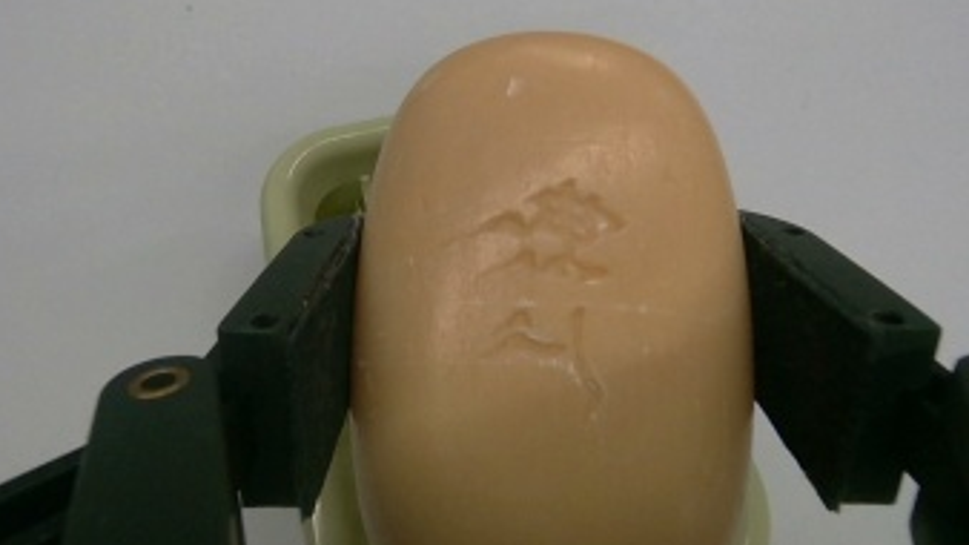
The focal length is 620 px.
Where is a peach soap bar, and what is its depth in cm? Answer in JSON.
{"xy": [551, 377], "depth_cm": 6.8}
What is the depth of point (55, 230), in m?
0.171
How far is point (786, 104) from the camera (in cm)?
20.4
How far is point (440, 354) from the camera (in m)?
0.070
